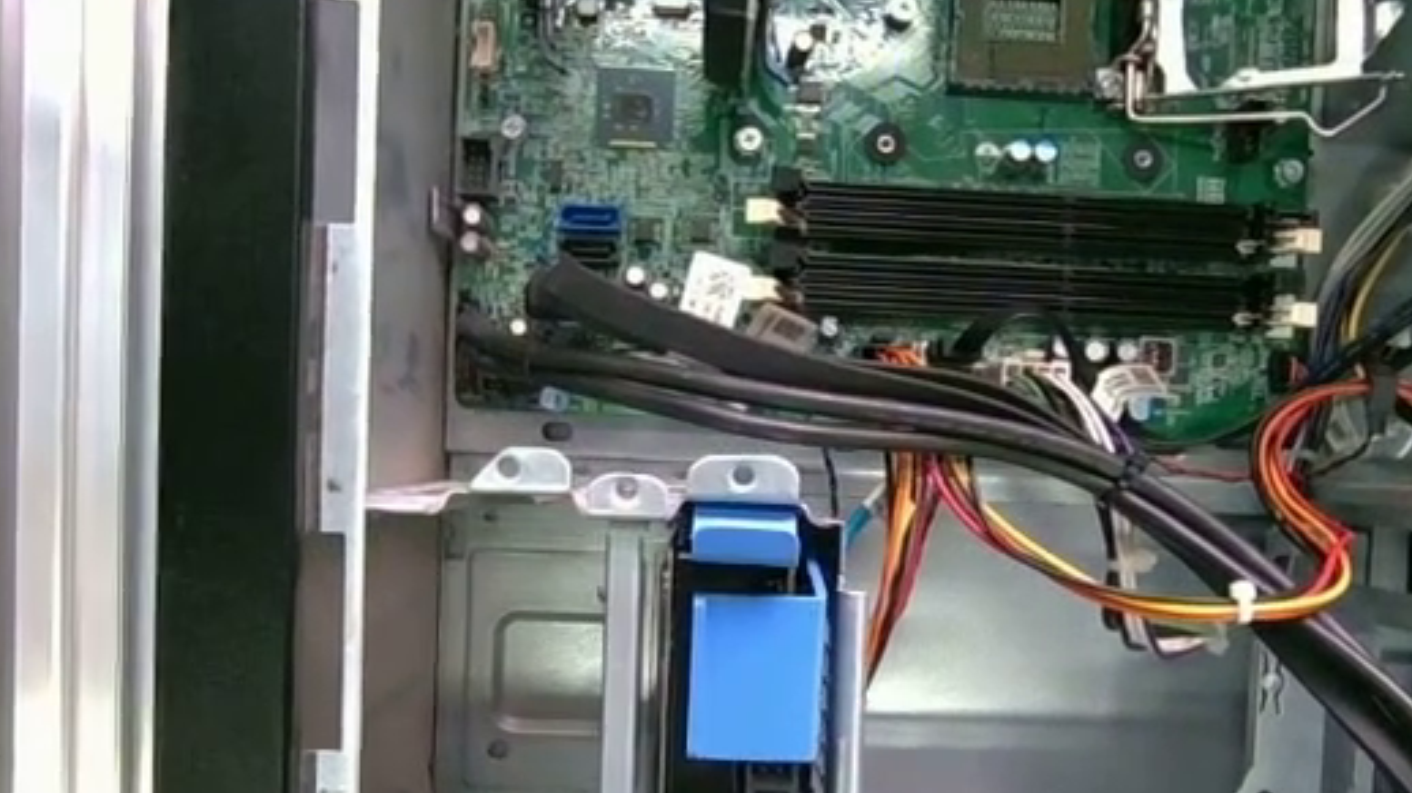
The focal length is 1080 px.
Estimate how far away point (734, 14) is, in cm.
24.3
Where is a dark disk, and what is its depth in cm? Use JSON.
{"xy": [884, 145], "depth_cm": 30.6}
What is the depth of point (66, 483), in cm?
31.9
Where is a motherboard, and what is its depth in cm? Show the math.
Pixel: (791, 80)
Edges: (460, 110), (1310, 137)
Span in the image = sqrt((1310 - 460)**2 + (137 - 110)**2) = 850 px
Real span ~ 24.5 cm
Depth = focal length * real span / span in the image = 1080 * 24.5 / 850 = 31.1 cm
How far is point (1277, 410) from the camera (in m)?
0.286
